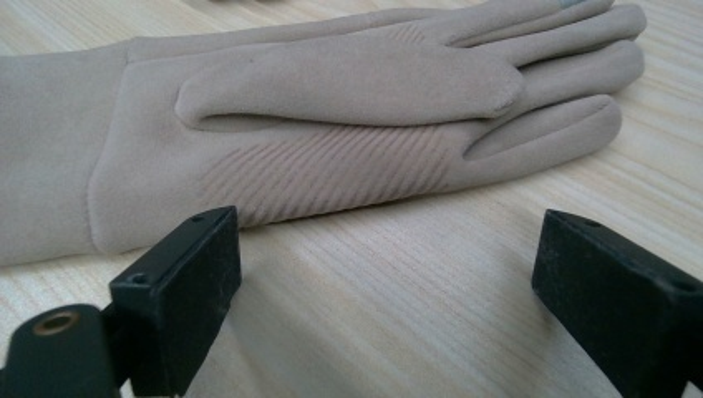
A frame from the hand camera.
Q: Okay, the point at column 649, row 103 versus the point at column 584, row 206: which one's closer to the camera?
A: The point at column 584, row 206.
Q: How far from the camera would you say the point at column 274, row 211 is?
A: 0.104m.
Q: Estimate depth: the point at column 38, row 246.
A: 0.103m.
